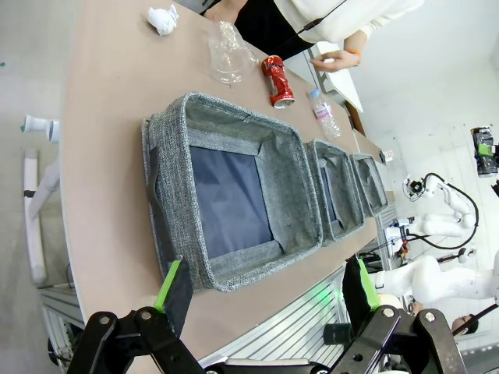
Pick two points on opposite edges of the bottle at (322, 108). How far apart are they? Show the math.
Real size ≈ 16.7 cm
Opposite edges: (314, 89), (334, 137)
Size in the image = √((334 - 314)² + (137 - 89)²) = 52 px
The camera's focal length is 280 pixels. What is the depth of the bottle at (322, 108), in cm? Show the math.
Distance from the camera = focal length · real size / size in the image = 280 · 16.7 / 52 = 89.9 cm
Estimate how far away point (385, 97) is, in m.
3.669
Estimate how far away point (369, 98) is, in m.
3.826
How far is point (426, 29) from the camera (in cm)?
260.9
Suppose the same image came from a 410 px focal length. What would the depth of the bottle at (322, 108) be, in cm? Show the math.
Distance from the camera = focal length · real size / size in the image = 410 · 16.7 / 52 = 131.7 cm
